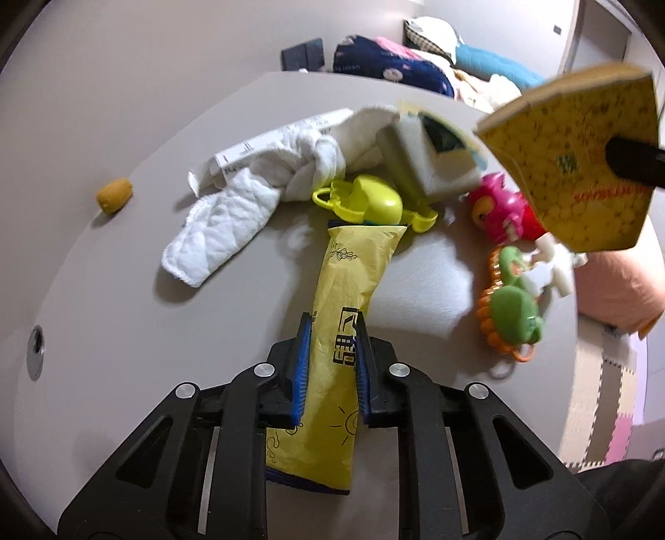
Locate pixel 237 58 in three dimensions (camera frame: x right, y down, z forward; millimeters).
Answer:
(-161, -346, 305)

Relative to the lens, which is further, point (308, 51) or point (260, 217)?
point (308, 51)

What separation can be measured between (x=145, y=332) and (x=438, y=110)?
1.350 ft

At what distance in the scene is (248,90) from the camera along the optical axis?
34.0 centimetres

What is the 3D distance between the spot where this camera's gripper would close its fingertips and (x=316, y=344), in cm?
2.6

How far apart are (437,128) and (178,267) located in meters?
0.197

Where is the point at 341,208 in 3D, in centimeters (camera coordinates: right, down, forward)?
(0.5, -3.4, 15.4)

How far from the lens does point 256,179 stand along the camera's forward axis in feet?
0.538

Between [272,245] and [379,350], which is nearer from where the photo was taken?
[379,350]

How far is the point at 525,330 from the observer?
0.367ft

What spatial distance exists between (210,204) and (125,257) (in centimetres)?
9.7

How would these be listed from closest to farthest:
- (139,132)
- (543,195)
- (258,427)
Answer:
(258,427) → (543,195) → (139,132)

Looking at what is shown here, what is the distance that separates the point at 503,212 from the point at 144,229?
294 mm

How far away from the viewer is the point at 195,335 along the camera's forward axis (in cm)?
14.2

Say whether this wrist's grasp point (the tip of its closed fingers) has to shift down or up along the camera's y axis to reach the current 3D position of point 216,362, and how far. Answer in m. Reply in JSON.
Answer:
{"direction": "down", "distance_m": 0.023}

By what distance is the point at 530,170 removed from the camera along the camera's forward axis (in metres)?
0.090

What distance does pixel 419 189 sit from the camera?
0.487 ft

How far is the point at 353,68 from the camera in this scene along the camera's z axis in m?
0.479

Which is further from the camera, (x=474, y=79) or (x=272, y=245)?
(x=474, y=79)

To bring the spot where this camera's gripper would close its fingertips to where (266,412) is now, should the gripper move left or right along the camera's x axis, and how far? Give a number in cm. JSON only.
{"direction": "left", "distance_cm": 2.0}

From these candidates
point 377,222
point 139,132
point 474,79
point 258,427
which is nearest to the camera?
point 258,427

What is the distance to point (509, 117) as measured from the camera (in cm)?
7.8

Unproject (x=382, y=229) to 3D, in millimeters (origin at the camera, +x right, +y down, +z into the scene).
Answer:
(25, -17, 127)

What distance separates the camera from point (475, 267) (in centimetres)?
16.4

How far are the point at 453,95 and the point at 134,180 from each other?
2.176 feet

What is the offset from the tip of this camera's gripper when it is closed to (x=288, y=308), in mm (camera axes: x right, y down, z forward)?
(-27, -8, 21)

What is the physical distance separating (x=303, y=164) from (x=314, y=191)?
0.065 ft
